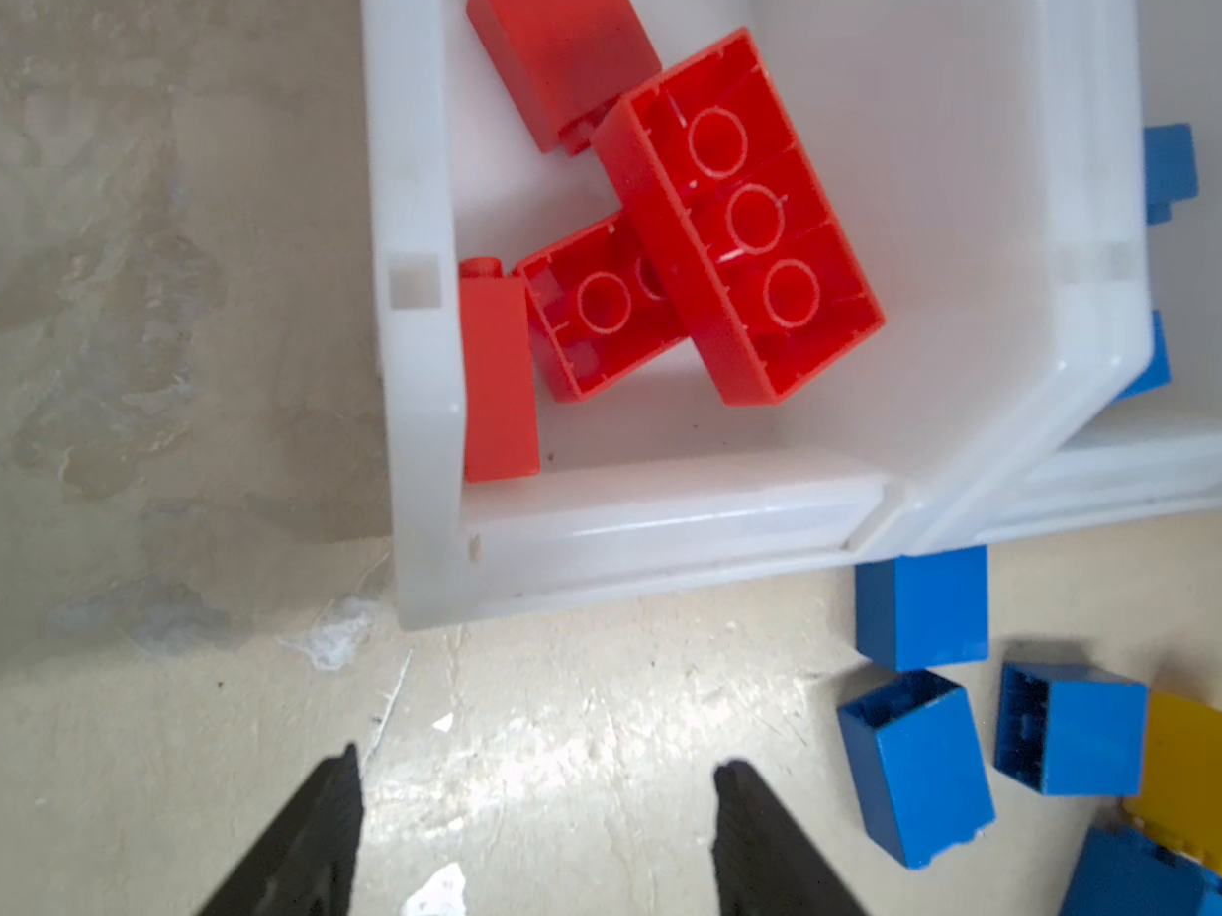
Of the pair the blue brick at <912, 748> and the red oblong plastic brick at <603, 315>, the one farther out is the blue brick.
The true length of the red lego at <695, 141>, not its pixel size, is 6 centimetres.
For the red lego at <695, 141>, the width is 4 centimetres.
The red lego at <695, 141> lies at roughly 14 centimetres from the camera.
